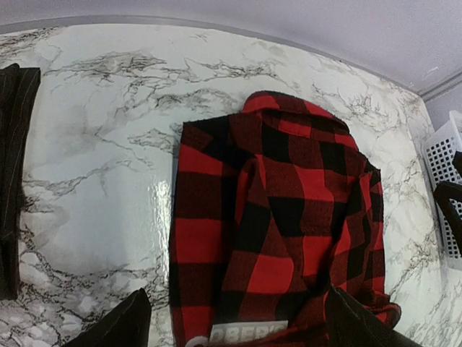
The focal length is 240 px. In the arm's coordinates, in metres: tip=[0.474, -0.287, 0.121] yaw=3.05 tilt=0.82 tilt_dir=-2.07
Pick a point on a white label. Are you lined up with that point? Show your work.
White label: pixel (229, 332)
Going straight down, the gripper lands at: (189, 279)
Offset right in the picture ~ 0.035 m
Offset up in the picture ~ -0.050 m
Picture right, in the arm's axes = (cos(yaw), sin(yaw)) = (cos(3.05), sin(3.05)) = (-0.996, 0.091)
Picture up, in the arm's axes = (-sin(yaw), cos(yaw)) = (-0.091, -0.996)
Move = offset right * picture right + offset up * picture up = 0.035 * (-0.996, 0.091) + (-0.050) * (-0.091, -0.996) = (-0.030, 0.053) m
New position = tip + move = (0.474, -0.287) + (-0.030, 0.053) = (0.444, -0.234) m
Length of the move = sqrt((-0.030)**2 + 0.053**2) = 0.061 m
Lined up (within 0.02 m)? 0.061 >= 0.02, so no
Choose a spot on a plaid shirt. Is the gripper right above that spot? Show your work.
Plaid shirt: pixel (308, 205)
Going straight down, the gripper lands at: (189, 279)
Offset right in the picture ~ 0.108 m
Offset up in the picture ~ 0.064 m
Picture right, in the arm's axes = (cos(yaw), sin(yaw)) = (cos(3.05), sin(3.05)) = (-0.996, 0.091)
Picture up, in the arm's axes = (-sin(yaw), cos(yaw)) = (-0.091, -0.996)
Move = offset right * picture right + offset up * picture up = 0.108 * (-0.996, 0.091) + 0.064 * (-0.091, -0.996) = (-0.113, -0.054) m
New position = tip + move = (0.474, -0.287) + (-0.113, -0.054) = (0.361, -0.341) m
Length of the move = sqrt((-0.113)**2 + (-0.054)**2) = 0.125 m
Lined up (within 0.02 m)? 0.125 >= 0.02, so no
